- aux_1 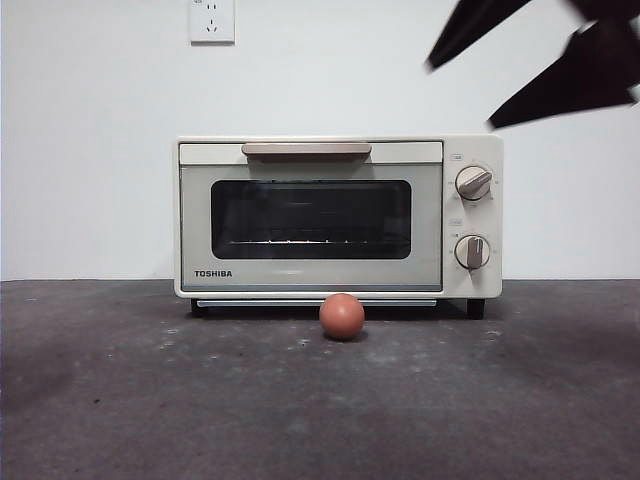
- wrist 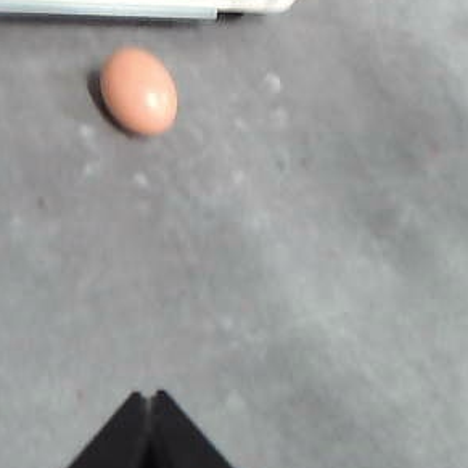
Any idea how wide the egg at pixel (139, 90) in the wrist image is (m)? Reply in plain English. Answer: About 0.058 m across.
